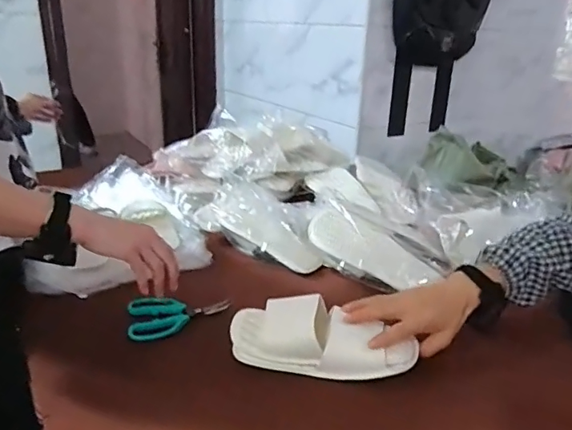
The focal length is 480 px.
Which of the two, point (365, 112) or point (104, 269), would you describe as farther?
point (365, 112)

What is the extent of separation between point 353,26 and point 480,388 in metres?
1.797

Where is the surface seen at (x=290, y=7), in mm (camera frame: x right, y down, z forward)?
(23, -1066, 2492)

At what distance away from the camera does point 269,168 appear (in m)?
1.202

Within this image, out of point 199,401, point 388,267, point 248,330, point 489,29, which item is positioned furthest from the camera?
point 489,29

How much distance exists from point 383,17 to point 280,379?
5.830ft

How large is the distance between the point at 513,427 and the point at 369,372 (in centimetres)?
16.5

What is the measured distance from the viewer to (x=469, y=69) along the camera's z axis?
2638 mm

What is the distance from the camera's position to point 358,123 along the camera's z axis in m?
2.114

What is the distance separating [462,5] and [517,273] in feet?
5.754

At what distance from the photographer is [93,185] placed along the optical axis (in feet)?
3.771

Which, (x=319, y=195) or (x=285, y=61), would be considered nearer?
(x=319, y=195)

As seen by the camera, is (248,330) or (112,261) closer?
(248,330)

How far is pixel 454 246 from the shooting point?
89.4 cm

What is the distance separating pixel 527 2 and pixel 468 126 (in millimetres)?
671

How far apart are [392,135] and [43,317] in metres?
1.902

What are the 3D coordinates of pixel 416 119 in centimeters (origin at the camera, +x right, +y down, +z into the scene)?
(62.7, -46.1, 233.1)

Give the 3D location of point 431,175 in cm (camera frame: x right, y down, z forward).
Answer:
(57.4, -15.7, 191.1)

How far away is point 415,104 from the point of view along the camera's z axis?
2287mm

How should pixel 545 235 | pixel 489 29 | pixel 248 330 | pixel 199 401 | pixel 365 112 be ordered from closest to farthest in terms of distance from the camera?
pixel 199 401, pixel 248 330, pixel 545 235, pixel 365 112, pixel 489 29

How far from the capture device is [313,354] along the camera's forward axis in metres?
0.605

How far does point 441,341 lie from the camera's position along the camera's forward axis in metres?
0.646

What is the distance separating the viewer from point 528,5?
2.446m
